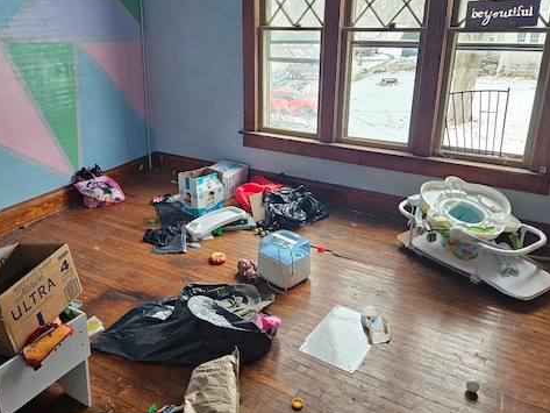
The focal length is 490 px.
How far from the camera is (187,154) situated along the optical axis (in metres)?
4.74

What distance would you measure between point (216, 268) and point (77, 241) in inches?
42.9

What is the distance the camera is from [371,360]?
2.39 metres

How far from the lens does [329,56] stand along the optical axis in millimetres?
3808

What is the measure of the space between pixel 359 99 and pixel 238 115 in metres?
1.08

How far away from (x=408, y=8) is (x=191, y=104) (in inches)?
81.1

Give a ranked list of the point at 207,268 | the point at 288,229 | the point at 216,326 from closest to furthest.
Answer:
the point at 216,326, the point at 207,268, the point at 288,229

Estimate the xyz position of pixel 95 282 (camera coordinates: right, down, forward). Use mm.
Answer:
(-1089, 460, 2943)

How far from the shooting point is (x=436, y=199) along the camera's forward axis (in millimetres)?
3282

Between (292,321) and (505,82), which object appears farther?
(505,82)

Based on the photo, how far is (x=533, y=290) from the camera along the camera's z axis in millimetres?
2904

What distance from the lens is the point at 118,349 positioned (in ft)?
7.77

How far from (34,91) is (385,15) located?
2677 mm

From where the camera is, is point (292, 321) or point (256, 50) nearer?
point (292, 321)

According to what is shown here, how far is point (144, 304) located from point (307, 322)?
34.6 inches

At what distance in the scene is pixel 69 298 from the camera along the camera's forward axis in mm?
1915

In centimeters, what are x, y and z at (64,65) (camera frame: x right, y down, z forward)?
(-168, -112, 378)

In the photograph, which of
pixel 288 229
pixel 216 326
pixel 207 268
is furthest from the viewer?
pixel 288 229

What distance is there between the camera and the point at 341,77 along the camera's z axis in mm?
3849

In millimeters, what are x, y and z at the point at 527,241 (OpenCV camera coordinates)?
(1692, 230, 3482)

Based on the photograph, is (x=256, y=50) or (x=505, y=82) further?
(x=256, y=50)

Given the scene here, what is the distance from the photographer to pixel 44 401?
207 cm

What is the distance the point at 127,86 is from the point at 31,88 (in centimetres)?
103
